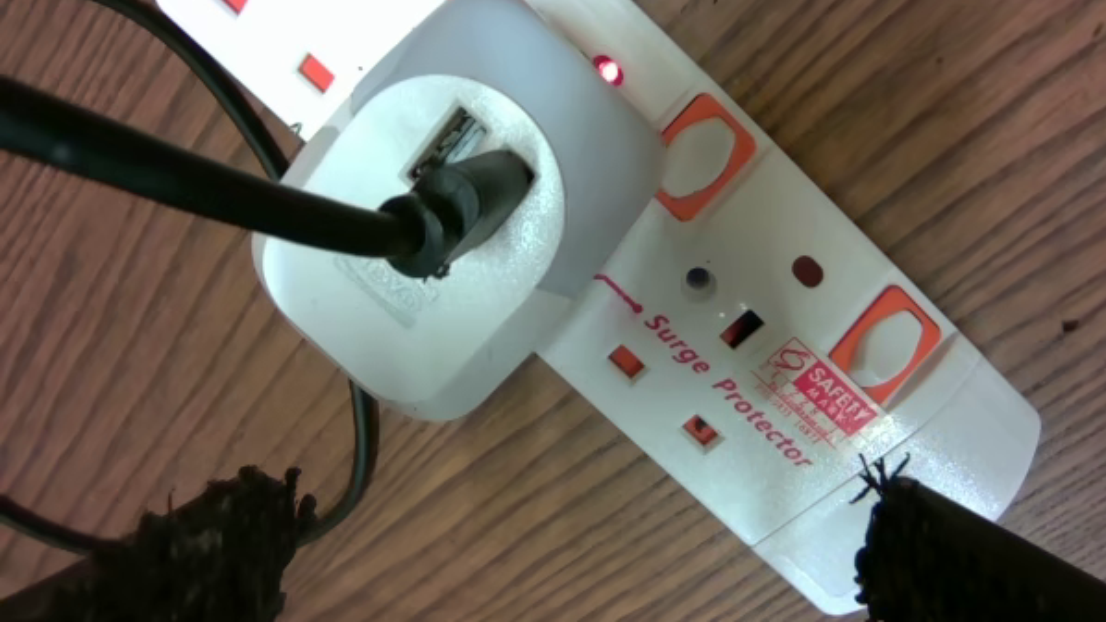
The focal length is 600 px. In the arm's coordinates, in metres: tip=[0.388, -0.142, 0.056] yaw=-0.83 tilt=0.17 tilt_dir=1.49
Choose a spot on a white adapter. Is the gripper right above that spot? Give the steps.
White adapter: pixel (483, 86)
Going straight down, the gripper lands at: (607, 394)
Error right in the picture ≈ -0.015 m
Error up in the picture ≈ 0.064 m
Picture right, in the arm's axes = (cos(yaw), sin(yaw)) = (cos(-0.83), sin(-0.83)) = (0.675, -0.738)
Picture up, in the arm's axes = (-sin(yaw), cos(yaw)) = (0.738, 0.675)
Move = error right × picture right + error up × picture up = -0.015 × (0.675, -0.738) + 0.064 × (0.738, 0.675) = (0.037, 0.054) m
Goal = tip + move = (0.388, -0.142) + (0.037, 0.054) = (0.425, -0.088) m
Length of the move = √(0.037² + 0.054²) = 0.065 m
Lined up (within 0.02 m)? 0.065 ≥ 0.02, so no
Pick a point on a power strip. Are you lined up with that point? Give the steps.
Power strip: pixel (749, 343)
Going straight down, the gripper lands at: (607, 394)
Error right in the picture ≈ 0.028 m
Error up in the picture ≈ 0.015 m
Picture right, in the arm's axes = (cos(yaw), sin(yaw)) = (cos(-0.83), sin(-0.83)) = (0.675, -0.738)
Picture up, in the arm's axes = (-sin(yaw), cos(yaw)) = (0.738, 0.675)
Move = error right × picture right + error up × picture up = 0.028 × (0.675, -0.738) + 0.015 × (0.738, 0.675) = (0.030, -0.011) m
Goal = tip + move = (0.388, -0.142) + (0.030, -0.011) = (0.418, -0.153) m
Length of the move = √(0.030² + (-0.011)²) = 0.032 m
Lined up (within 0.02 m)? 0.032 ≥ 0.02, so no
